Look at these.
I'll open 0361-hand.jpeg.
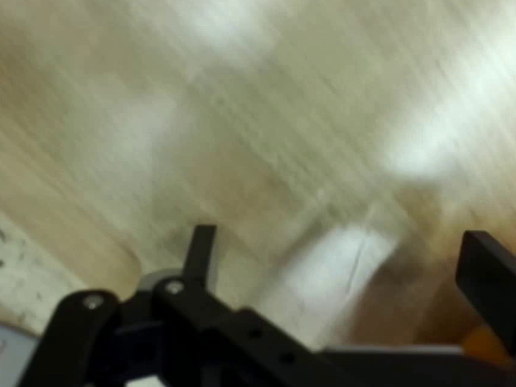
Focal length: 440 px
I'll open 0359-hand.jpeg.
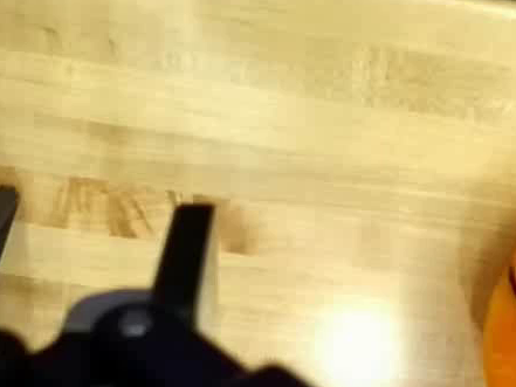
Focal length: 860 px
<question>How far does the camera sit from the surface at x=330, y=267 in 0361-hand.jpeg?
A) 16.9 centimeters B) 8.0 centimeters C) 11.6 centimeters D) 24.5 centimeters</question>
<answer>A</answer>
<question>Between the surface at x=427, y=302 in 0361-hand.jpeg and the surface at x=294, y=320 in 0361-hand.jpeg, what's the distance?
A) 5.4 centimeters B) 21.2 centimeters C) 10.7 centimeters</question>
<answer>A</answer>
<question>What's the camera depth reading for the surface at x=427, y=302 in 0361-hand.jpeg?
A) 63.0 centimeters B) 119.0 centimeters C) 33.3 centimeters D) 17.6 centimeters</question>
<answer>D</answer>
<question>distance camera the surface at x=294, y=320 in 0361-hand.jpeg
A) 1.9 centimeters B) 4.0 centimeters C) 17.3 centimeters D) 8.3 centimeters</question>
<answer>C</answer>
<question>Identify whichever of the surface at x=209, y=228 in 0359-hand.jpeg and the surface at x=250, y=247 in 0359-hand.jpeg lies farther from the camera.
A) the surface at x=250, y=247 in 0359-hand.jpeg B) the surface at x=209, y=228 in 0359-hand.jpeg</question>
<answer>A</answer>
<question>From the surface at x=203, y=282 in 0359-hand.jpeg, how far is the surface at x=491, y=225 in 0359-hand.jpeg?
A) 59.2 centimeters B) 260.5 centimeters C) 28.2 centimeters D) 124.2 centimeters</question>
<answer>C</answer>
